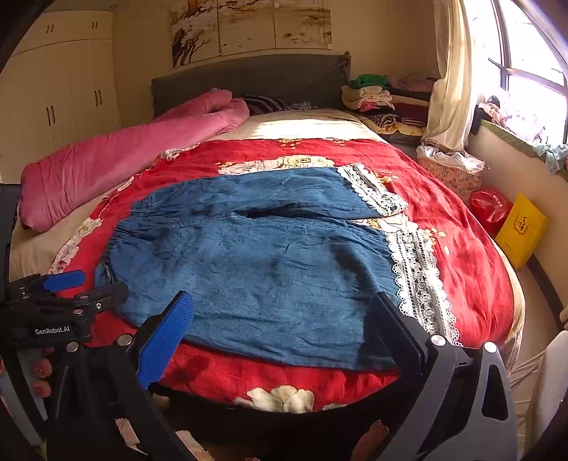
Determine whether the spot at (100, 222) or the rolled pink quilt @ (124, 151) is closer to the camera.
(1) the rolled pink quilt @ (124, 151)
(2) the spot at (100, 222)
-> 2
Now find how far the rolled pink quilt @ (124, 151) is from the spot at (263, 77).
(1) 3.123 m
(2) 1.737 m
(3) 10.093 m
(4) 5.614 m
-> 2
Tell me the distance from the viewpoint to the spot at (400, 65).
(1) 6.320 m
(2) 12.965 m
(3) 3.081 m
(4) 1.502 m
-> 4
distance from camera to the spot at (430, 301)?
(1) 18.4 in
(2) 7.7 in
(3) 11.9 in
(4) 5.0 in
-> 2
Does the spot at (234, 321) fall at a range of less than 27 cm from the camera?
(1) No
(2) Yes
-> 2
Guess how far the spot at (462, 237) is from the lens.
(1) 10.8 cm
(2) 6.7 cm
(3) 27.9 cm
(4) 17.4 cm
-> 3
